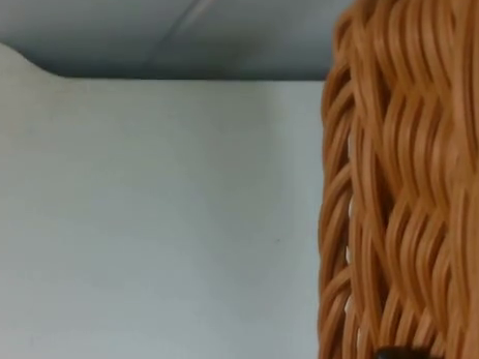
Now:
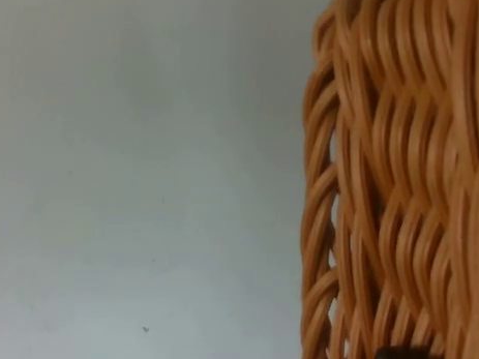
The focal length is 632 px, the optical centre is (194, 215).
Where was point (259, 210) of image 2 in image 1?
[196, 355]
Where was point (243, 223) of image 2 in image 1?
out of view
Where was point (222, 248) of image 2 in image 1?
out of view
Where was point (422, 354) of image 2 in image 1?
on the gripper
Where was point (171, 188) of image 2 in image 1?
[119, 343]
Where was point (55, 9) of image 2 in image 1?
[22, 213]
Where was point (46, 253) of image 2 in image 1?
out of view
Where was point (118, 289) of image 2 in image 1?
out of view
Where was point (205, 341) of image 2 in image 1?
out of view
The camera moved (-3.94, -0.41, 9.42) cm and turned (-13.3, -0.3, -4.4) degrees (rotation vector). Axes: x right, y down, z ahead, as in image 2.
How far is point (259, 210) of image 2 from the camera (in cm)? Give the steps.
Same point in image 1: (196, 355)
Lens distortion: small
With the camera's turn undone = (196, 355) rotated by (13.3, 0.3, 4.4) degrees = (194, 206)
Shift in x = 194 - 259 = -65 px
Pixels from centre = 194 - 194 = 0 px
Depth = (focal length * move right - pixels from centre * move ahead) / shift = (632 * (-3.94) - 0 * 9.42) / (-65) = (-2490.08 - 0) / (-65) = -2490.08 / (-65) = 38.3 cm
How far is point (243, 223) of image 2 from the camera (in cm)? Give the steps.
Same point in image 1: out of view, so can't triangulate
Depth ~ 38.3 cm
